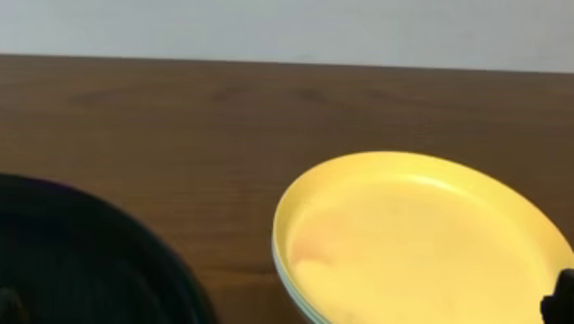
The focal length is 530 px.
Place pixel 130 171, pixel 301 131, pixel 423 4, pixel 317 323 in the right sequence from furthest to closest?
pixel 423 4 > pixel 301 131 > pixel 130 171 > pixel 317 323

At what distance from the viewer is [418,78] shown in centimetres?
63.5

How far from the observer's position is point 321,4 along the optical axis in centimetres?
60.7

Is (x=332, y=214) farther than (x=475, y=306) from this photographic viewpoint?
Yes

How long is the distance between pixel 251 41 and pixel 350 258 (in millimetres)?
352

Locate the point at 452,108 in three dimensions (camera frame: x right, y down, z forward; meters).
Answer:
(0.181, -0.059, 0.577)

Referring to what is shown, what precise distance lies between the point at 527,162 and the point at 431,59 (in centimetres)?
22.0

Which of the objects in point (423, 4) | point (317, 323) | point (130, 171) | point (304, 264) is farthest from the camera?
point (423, 4)

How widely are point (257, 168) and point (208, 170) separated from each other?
4.0 cm

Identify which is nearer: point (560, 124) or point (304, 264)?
point (304, 264)

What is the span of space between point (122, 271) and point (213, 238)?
66mm

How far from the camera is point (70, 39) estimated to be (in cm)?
59.0

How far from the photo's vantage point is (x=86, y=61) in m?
0.59

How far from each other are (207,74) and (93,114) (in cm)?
14.9

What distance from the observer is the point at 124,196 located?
1.288 ft

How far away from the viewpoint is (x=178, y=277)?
0.31 meters

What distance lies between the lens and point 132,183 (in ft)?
1.34

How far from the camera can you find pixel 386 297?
323 mm

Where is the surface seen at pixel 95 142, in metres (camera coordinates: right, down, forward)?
(-0.166, -0.017, 0.452)

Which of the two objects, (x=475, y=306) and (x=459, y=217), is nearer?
(x=475, y=306)

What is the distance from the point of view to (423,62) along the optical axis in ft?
2.19

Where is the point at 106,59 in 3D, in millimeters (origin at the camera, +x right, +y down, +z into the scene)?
(-210, -119, 603)

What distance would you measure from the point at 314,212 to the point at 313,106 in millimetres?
201
